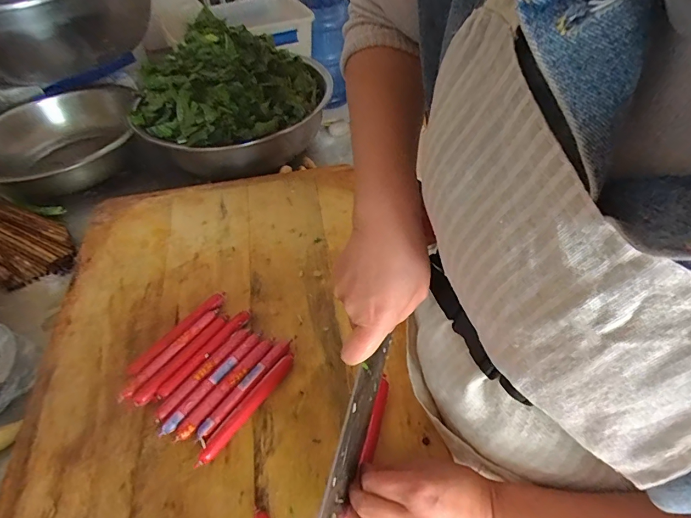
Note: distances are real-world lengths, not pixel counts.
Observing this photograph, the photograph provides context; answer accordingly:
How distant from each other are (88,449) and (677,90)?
0.543 metres

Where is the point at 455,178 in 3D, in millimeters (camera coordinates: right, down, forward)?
(59, -43, 216)

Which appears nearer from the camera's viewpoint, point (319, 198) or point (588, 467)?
point (588, 467)

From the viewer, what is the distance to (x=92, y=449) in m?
0.422

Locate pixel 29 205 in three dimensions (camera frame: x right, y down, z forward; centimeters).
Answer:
(-59.8, -10.1, 77.6)

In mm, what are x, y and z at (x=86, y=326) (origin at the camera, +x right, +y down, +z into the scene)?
(-330, 87, 518)

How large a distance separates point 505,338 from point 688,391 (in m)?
0.076

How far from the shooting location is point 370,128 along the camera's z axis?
37.0cm

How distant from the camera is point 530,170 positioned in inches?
6.82

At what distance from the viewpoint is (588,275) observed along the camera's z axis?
0.155 metres

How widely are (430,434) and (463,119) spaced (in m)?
0.315

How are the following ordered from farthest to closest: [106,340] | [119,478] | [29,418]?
[106,340], [29,418], [119,478]

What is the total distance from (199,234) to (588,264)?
0.583 meters

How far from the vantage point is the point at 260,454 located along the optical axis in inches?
16.07

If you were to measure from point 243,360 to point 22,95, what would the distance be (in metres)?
0.993

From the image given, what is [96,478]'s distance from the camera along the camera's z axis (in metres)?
0.404

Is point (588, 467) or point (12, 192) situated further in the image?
point (12, 192)

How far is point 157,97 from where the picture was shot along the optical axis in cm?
73.0

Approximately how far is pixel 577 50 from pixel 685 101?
43mm

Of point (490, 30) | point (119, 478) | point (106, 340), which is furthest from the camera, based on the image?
point (106, 340)

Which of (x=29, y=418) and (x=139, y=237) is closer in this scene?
(x=29, y=418)

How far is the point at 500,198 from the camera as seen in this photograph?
19.1 cm

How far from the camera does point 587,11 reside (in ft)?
0.432
